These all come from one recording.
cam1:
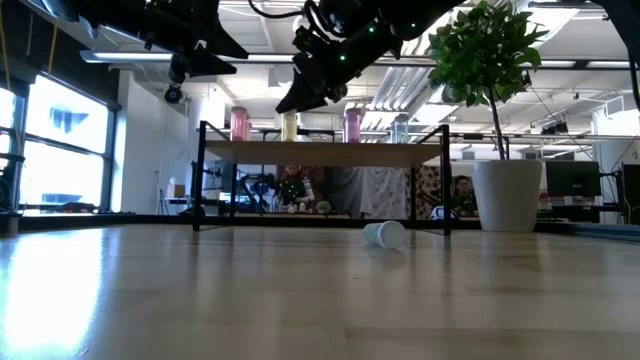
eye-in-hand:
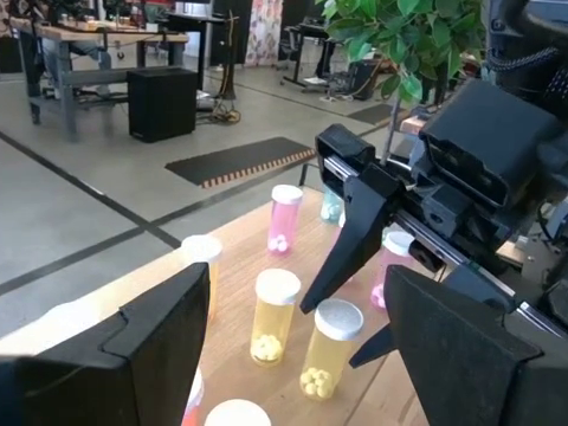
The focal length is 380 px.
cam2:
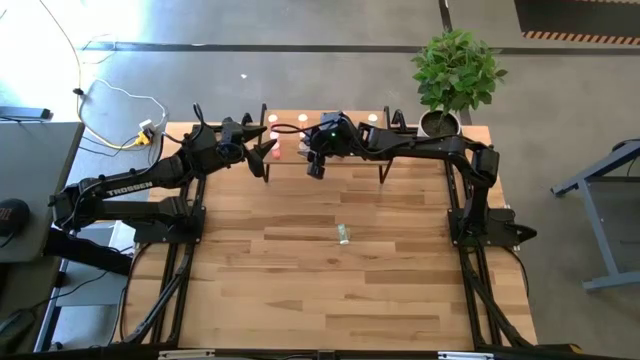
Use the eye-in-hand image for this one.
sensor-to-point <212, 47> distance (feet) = 16.1
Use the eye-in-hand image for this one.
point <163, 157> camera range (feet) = 10.1
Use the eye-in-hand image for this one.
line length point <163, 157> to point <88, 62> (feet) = 4.0
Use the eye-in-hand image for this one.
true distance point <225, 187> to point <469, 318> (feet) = 8.9
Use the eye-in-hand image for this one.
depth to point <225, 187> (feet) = 9.0
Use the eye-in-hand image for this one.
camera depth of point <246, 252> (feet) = 1.2
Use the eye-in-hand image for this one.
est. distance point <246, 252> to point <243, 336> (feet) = 0.3
